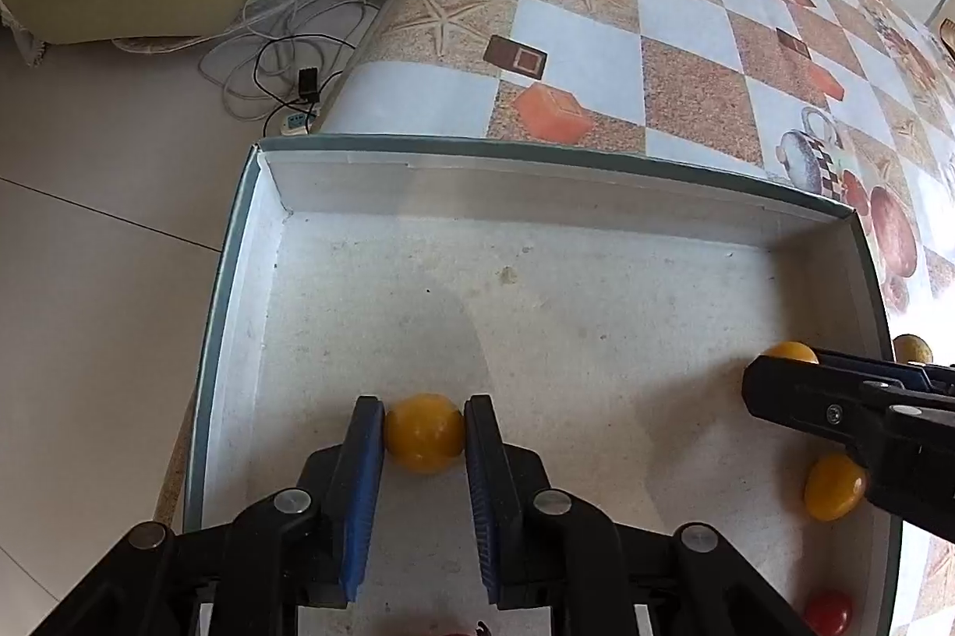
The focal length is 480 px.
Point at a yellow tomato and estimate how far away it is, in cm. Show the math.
Pixel: (422, 424)
Edges: (424, 393), (424, 472)
Apparent size = 472 - 393 = 79 px
True size ≈ 2.0 cm
Distance from the camera = focal length * true size / apparent size = 480 * 2.0 / 79 = 12.2 cm
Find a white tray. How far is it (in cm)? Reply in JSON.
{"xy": [605, 294], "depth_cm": 14.4}
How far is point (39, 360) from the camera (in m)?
0.717
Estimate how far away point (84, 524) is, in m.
0.616
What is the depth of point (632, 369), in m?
0.135
